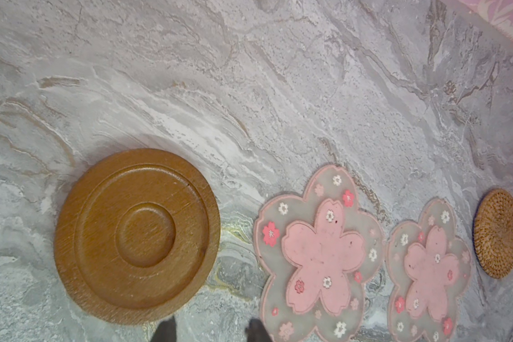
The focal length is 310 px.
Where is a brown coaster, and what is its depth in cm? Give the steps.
Location: (138, 232)
Opposite edges: (59, 216), (215, 256)
Span in the image = √((215 − 59)² + (256 − 216)²) = 161 px
Real span ≈ 10.9 cm
Depth = focal length × real span ÷ span in the image = 310 × 10.9 ÷ 161 = 21.0 cm
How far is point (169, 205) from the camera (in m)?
0.214
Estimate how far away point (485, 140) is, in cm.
39.7
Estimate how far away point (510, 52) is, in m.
0.424
